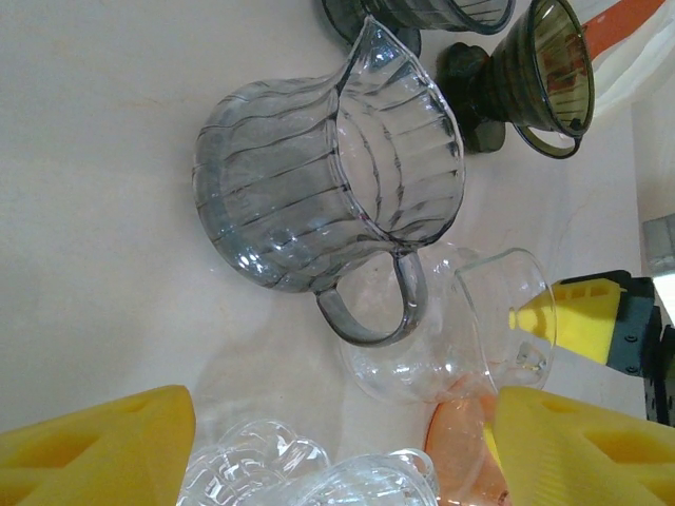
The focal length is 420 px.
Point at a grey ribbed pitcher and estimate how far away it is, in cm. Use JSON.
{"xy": [322, 173], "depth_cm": 15.2}
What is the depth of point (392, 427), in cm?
27.7
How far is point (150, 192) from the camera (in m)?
0.189
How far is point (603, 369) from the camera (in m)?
0.519
